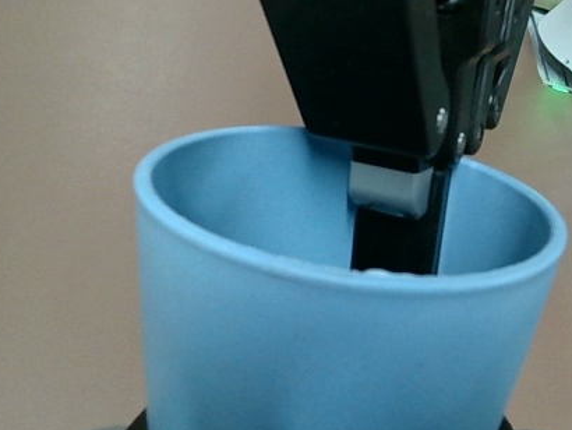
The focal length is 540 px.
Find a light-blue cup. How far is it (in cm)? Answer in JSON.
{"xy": [317, 386], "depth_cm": 8.4}
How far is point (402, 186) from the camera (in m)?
0.128
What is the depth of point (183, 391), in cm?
9.3
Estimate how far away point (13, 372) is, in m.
0.418
